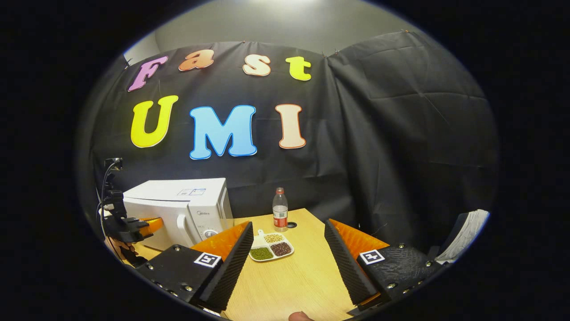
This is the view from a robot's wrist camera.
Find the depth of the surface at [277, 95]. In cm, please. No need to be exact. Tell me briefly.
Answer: Roughly 76 cm.
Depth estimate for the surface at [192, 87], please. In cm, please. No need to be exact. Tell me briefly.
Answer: Estimated at 55 cm.
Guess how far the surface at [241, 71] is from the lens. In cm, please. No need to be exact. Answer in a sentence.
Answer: The camera is 66 cm from the surface at [241, 71].
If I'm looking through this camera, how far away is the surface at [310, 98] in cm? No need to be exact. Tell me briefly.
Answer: About 84 cm from the camera.
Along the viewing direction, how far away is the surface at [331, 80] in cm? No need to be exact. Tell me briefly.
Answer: 85 cm.
